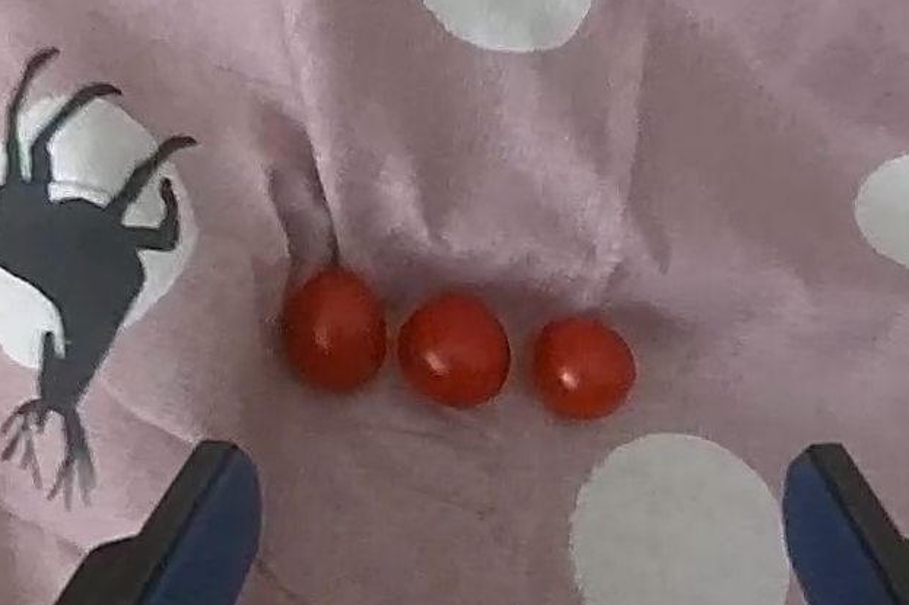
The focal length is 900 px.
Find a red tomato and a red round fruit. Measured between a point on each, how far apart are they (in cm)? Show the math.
Red tomato: pixel (585, 369), depth ≈ 23.6 cm
Red round fruit: pixel (455, 343), depth ≈ 22.6 cm
Difference across the image ≈ 3.5 cm
Depth difference = 23.6 - 22.6 = 1.0 cm
Distance = √(difference across the image² + depth difference²) = √(3.5² + 1.0²) = 3.6 cm
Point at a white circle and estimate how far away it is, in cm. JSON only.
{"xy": [682, 573], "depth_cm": 22.8}
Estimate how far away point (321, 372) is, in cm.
21.8
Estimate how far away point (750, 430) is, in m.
0.261
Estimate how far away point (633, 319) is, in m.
0.253
